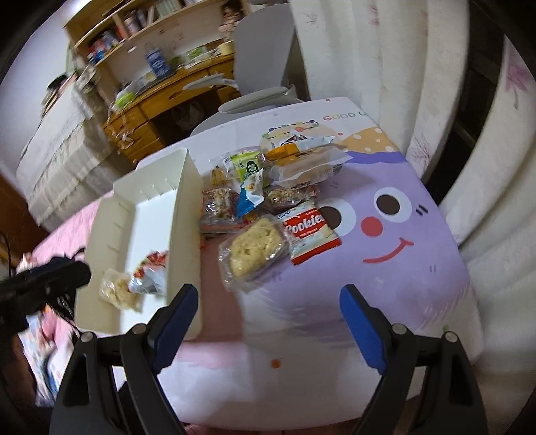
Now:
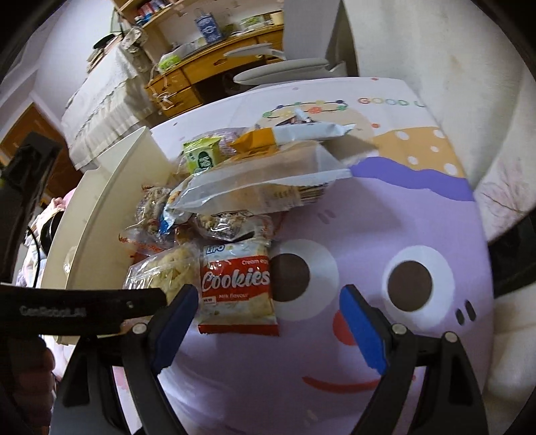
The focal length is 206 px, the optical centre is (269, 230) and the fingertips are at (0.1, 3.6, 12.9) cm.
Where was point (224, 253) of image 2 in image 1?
[292, 213]
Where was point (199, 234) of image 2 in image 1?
[266, 209]
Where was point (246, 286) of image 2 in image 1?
[313, 224]
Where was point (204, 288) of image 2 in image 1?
[289, 234]
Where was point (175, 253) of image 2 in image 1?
[259, 222]
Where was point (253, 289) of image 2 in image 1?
[318, 224]
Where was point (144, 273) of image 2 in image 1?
[238, 243]
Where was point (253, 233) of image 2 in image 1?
[305, 199]
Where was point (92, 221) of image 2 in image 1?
[175, 222]
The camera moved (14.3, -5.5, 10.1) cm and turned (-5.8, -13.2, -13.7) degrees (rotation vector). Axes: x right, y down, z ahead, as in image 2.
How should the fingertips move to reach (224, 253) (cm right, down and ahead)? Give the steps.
In image 1: (292, 213)
Lens distortion: small
Corrected for the turn = (292, 213) rotated by (5.8, 13.2, 13.7) degrees = (349, 203)
Disparity in x = 349 - 224 = 125 px
Pixels from centre = 349 - 269 = 80 px
Depth = (focal length · move right - pixels from centre · move ahead) / disparity = (206 · 14.3 - 80 · 10.1) / 125 = (2945.8 - 808) / 125 = 2137.8 / 125 = 17.1 cm
Right of the camera = (x - centre x) · depth / focal length = (224 - 269) · 17.1 / 206 = -3.7 cm
Down from the camera = (y - centre y) · depth / focal length = (253 - 230) · 17.1 / 206 = 1.9 cm
From the fingertips = (right, down, depth) - fingertips = (-3.7, 1.9, 17.1) - (0.1, 3.6, 12.9) = (-3.8, -1.7, 4.2) cm
If I closed now, would that point be between the fingertips? no
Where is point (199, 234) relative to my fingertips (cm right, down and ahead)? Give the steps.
In image 1: (266, 209)
Lens distortion: small
Corrected for the turn = (266, 209) rotated by (5.8, 13.2, 13.7) degrees = (322, 193)
Disparity in x = 322 - 199 = 123 px
Pixels from centre = 322 - 269 = 53 px
Depth = (focal length · move right - pixels from centre · move ahead) / disparity = (206 · 14.3 - 53 · 10.1) / 123 = (2945.8 - 535.3) / 123 = 2410.5 / 123 = 19.6 cm
Right of the camera ≈ -7.0 cm
Down from the camera ≈ 0.4 cm
From the fingertips = (right, down, depth) - fingertips = (-7.0, 0.4, 19.6) - (0.1, 3.6, 12.9) = (-7.1, -3.2, 6.7) cm
If I closed now, would that point be between the fingertips? no
